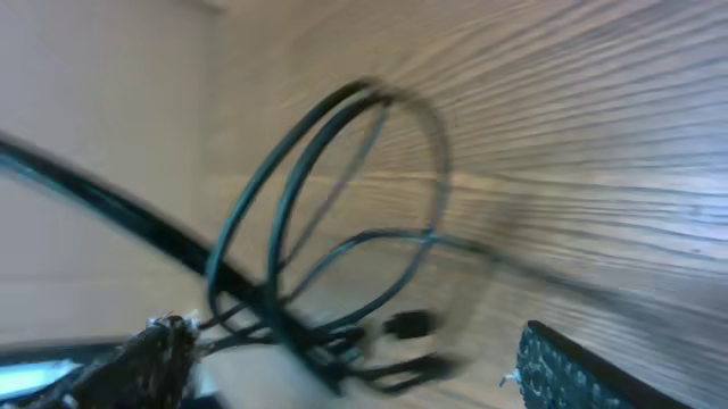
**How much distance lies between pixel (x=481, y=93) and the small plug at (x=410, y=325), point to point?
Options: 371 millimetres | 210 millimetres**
210 millimetres

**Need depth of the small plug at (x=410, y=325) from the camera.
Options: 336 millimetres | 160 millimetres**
336 millimetres

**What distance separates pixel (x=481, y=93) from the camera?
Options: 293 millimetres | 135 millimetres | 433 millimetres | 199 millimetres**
293 millimetres

